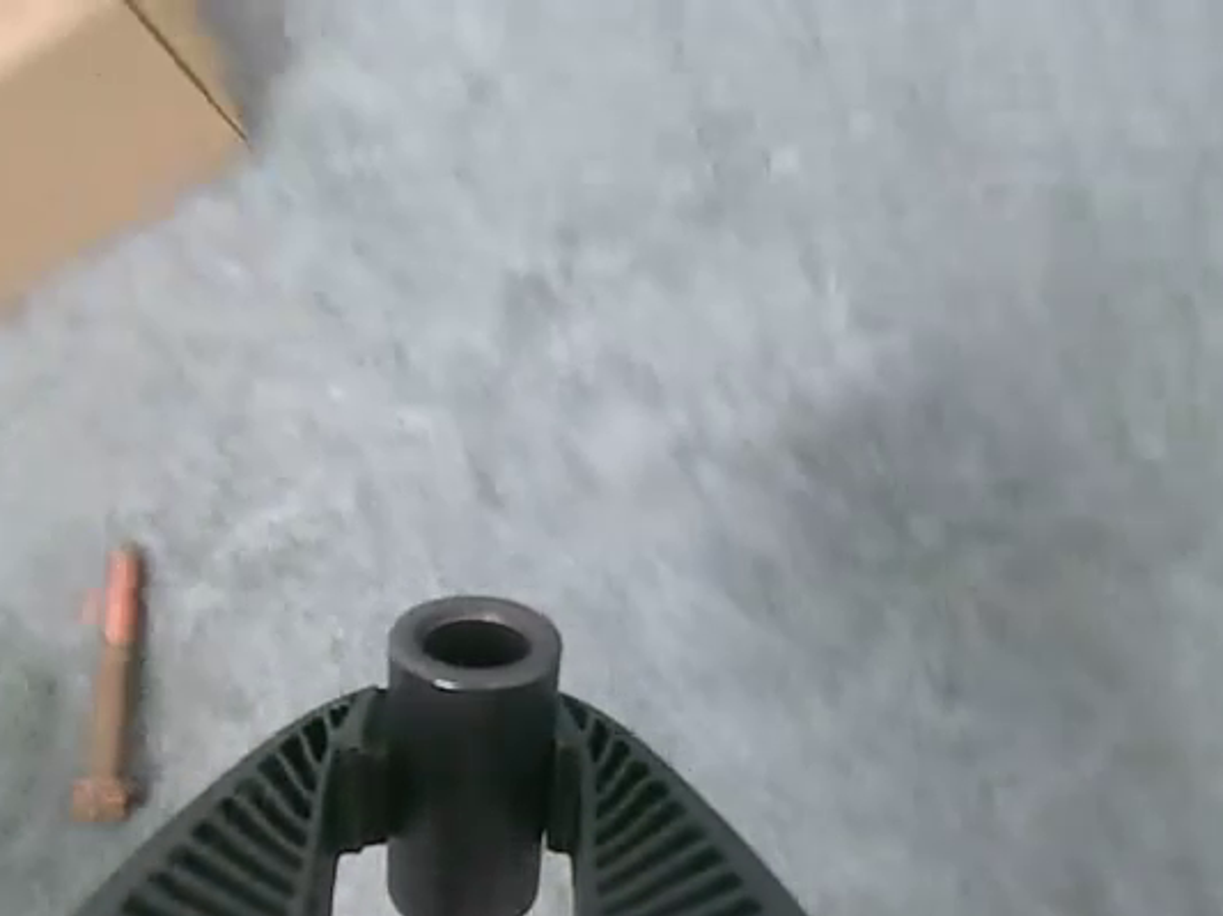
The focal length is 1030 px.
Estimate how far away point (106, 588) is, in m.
0.30
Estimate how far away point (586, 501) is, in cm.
26.5
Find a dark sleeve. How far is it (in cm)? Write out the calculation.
Position in the image: (471, 767)
Edge pixels: (396, 759), (551, 774)
Span in pixels = √((551 - 396)² + (774 - 759)²) = 156 px
Physical span ≈ 1.8 cm
Depth = focal length × physical span / span in pixels = 1030 × 1.8 / 156 = 11.9 cm
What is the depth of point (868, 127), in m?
0.27
